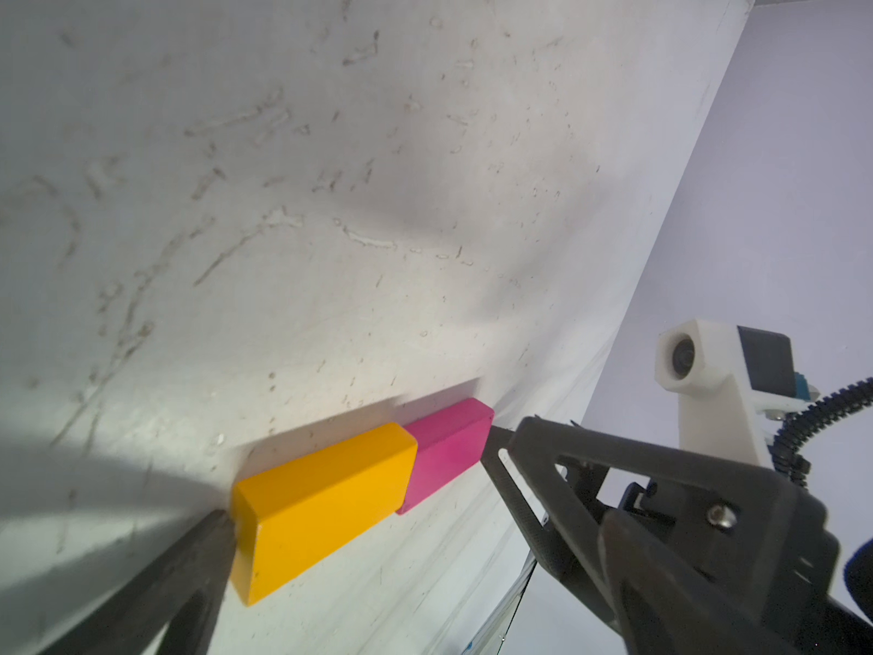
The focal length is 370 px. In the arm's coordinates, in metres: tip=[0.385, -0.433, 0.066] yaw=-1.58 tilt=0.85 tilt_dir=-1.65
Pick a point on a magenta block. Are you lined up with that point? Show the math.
Magenta block: at (447, 447)
Where the gripper would land if lowered vertically: (350, 466)
Error right in the picture: about 0.046 m
Error up in the picture: about -0.028 m, after correcting for the viewing angle (in raw pixels, the point is above the landing spot)
Picture right, in the arm's axes = (cos(yaw), sin(yaw)) = (cos(-1.58), sin(-1.58)) = (-0.009, -1.000)
Picture up, in the arm's axes = (-sin(yaw), cos(yaw)) = (1.000, -0.009)
Move = error right * picture right + error up * picture up = 0.046 * (-0.009, -1.000) + (-0.028) * (1.000, -0.009) = (-0.028, -0.046) m
New position = tip + move = (0.385, -0.433) + (-0.028, -0.046) = (0.357, -0.479) m
Length of the move = sqrt((-0.028)^2 + (-0.046)^2) = 0.054 m
Lined up (within 0.02 m)? 0.054 >= 0.02, so no
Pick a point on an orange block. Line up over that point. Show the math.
Orange block: at (326, 505)
Where the gripper would land if lowered vertically: (350, 466)
Error right in the picture: about -0.011 m
Error up in the picture: about -0.003 m
Picture right, in the arm's axes = (cos(yaw), sin(yaw)) = (cos(-1.58), sin(-1.58)) = (-0.009, -1.000)
Picture up, in the arm's axes = (-sin(yaw), cos(yaw)) = (1.000, -0.009)
Move = error right * picture right + error up * picture up = -0.011 * (-0.009, -1.000) + (-0.003) * (1.000, -0.009) = (-0.003, 0.011) m
New position = tip + move = (0.385, -0.433) + (-0.003, 0.011) = (0.382, -0.422) m
Length of the move = sqrt((-0.003)^2 + 0.011^2) = 0.011 m
Already lined up (within 0.02 m)? 0.011 < 0.02, so yes
